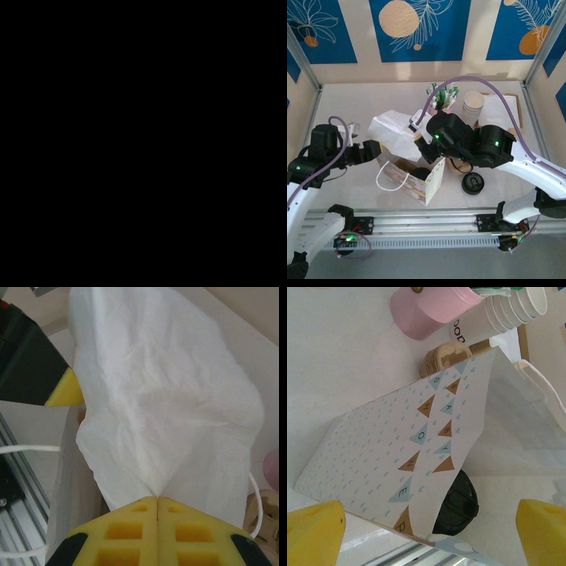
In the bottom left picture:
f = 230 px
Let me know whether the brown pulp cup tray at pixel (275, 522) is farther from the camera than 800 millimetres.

No.

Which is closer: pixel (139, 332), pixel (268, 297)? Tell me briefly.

Pixel (139, 332) is nearer the lens.

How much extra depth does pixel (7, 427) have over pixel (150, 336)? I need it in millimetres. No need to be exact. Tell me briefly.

Just about 377 millimetres.

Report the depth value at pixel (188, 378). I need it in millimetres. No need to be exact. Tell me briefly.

About 135 millimetres from the camera.

